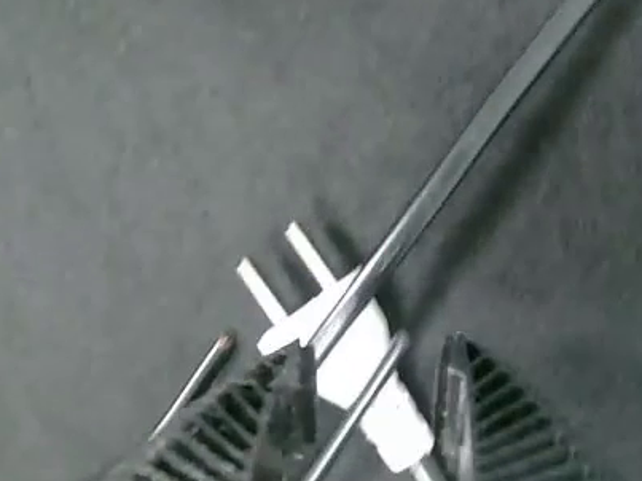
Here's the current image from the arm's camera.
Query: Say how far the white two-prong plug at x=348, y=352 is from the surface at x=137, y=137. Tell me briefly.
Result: The white two-prong plug at x=348, y=352 and the surface at x=137, y=137 are 0.068 m apart.
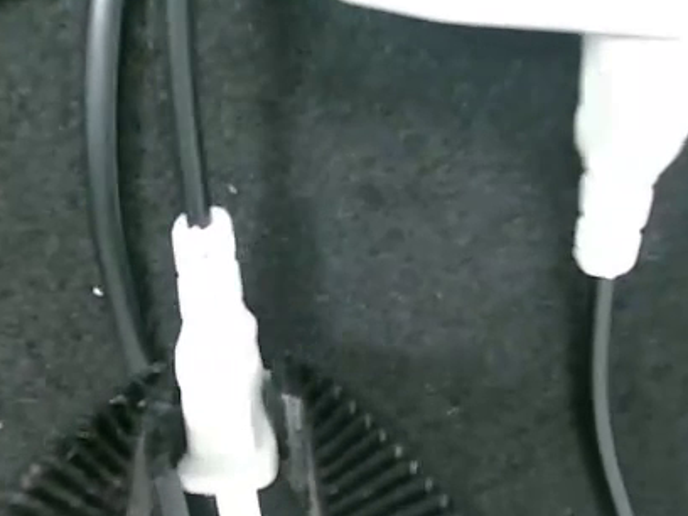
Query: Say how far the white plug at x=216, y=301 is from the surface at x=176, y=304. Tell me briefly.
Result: The white plug at x=216, y=301 and the surface at x=176, y=304 are 0.017 m apart.
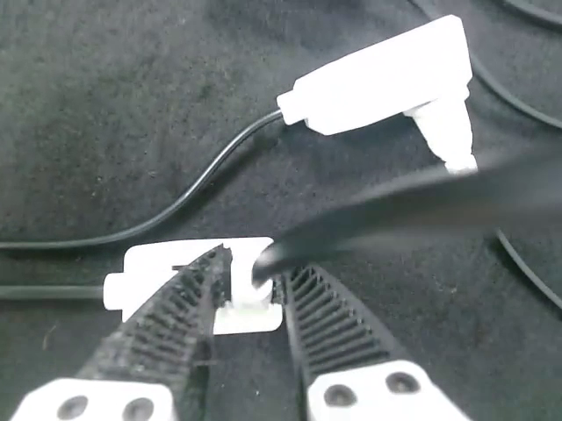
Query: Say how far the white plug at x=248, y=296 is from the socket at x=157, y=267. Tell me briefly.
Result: The white plug at x=248, y=296 and the socket at x=157, y=267 are 0.031 m apart.
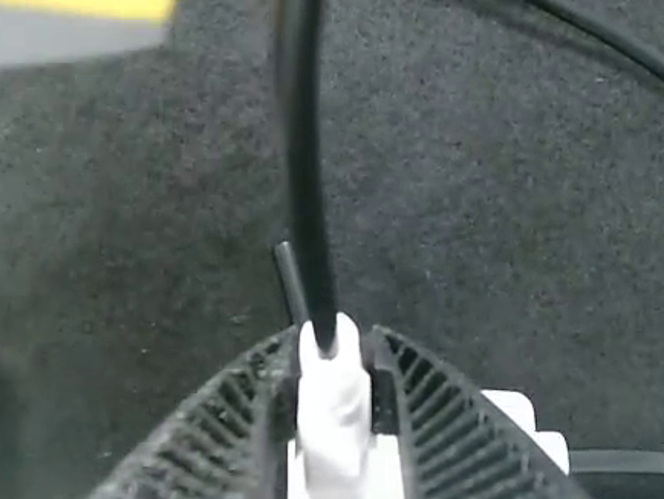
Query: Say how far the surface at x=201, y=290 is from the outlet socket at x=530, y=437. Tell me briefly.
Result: The surface at x=201, y=290 and the outlet socket at x=530, y=437 are 0.092 m apart.
